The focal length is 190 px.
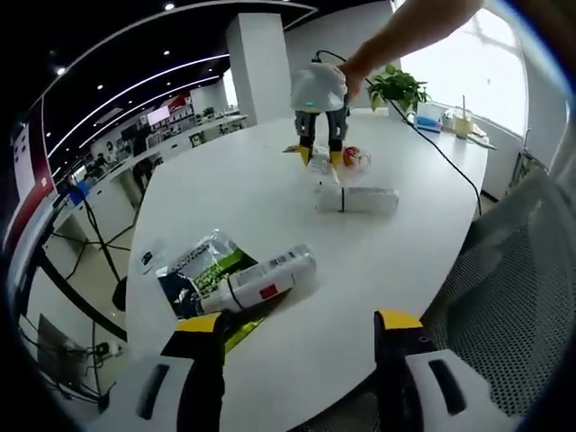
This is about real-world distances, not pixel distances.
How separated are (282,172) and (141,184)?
11.868ft

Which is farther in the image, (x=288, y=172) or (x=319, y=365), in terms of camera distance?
(x=288, y=172)

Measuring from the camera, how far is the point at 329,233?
0.237 m

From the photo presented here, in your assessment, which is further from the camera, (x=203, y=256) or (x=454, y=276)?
(x=203, y=256)

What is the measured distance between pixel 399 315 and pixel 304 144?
12.52 inches

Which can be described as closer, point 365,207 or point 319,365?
point 319,365

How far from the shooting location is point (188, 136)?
5.935 ft

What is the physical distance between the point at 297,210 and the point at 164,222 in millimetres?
274

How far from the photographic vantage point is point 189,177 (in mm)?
494

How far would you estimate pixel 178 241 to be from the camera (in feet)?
0.870

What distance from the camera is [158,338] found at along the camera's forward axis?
0.463 feet

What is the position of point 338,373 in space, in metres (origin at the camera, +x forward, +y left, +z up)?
(0.114, -0.033, -0.114)

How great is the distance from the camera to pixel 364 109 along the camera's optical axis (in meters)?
1.333

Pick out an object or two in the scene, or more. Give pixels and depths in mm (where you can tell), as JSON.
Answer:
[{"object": "tube", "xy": [324, 175], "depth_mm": 344}, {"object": "grey mesh chair", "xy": [513, 270]}, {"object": "potted plant", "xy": [396, 85], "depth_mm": 748}]

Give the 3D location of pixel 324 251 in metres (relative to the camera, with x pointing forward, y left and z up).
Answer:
(0.216, -0.032, -0.028)

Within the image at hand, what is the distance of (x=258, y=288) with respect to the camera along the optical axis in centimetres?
15.8

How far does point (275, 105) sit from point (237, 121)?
2.424 ft

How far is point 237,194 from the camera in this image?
1.152ft
